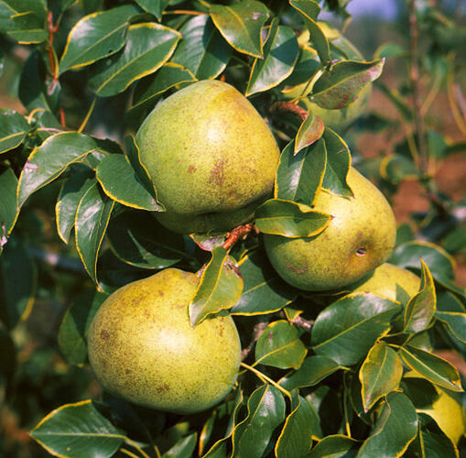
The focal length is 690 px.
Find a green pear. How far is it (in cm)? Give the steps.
Position in the image: (163, 345)
Edge pixels: (99, 310), (233, 384)
Size in pixels = √((233 - 99)² + (384 - 310)²) = 153 px
Real size ≈ 8.0 cm
Depth = focal length × real size / size in pixels = 690 × 8.0 / 153 = 36.1 cm
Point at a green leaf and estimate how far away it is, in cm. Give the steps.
Position in the image: (92, 226)
Edge pixels: (92, 280), (96, 183)
Size in pixels = √((96 - 92)² + (280 - 183)²) = 97 px
Real size ≈ 5.1 cm
Depth = focal length × real size / size in pixels = 690 × 5.1 / 97 = 36.3 cm
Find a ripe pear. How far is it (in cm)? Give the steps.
Position in the image: (207, 157)
Edge pixels: (198, 81), (218, 228)
Size in pixels = √((218 - 198)² + (228 - 81)²) = 148 px
Real size ≈ 7.7 cm
Depth = focal length × real size / size in pixels = 690 × 7.7 / 148 = 35.9 cm
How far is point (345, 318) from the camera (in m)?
0.393
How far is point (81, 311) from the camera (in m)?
0.428
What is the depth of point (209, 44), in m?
0.407
